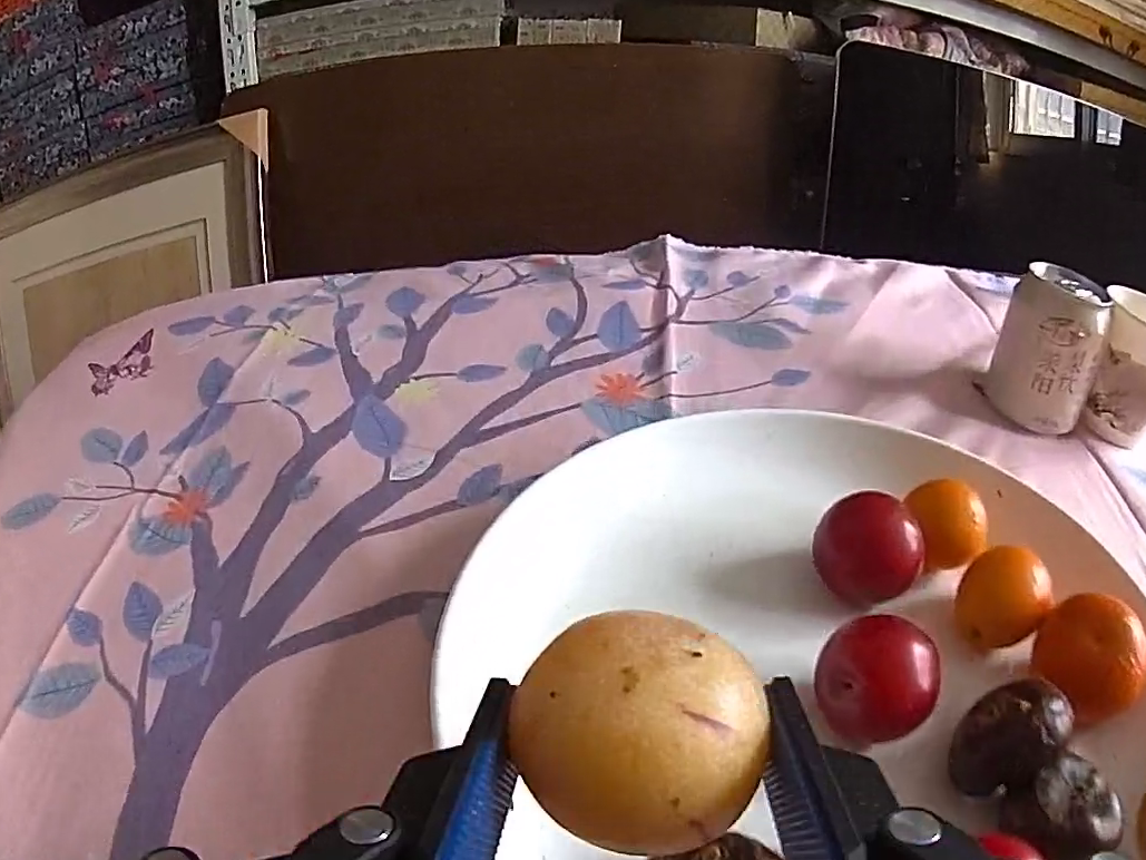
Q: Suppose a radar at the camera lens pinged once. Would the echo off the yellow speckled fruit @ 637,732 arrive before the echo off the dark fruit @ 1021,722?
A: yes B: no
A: A
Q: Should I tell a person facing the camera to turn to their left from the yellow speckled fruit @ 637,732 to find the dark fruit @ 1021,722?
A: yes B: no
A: A
